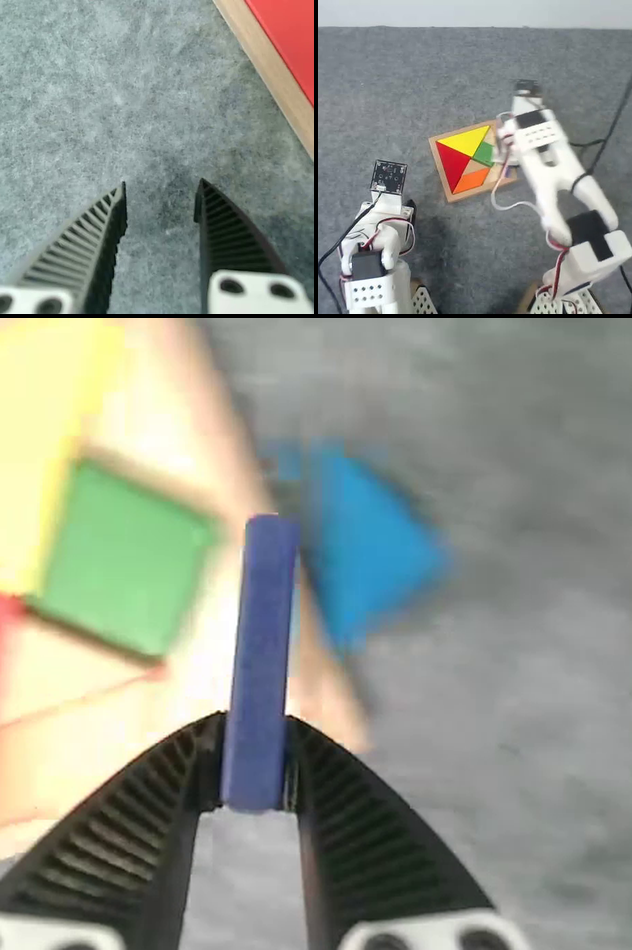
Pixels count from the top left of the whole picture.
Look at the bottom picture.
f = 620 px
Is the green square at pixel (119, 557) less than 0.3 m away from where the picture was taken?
yes

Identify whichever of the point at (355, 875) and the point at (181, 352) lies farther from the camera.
the point at (181, 352)

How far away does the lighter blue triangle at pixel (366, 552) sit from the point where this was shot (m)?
approx. 0.143 m

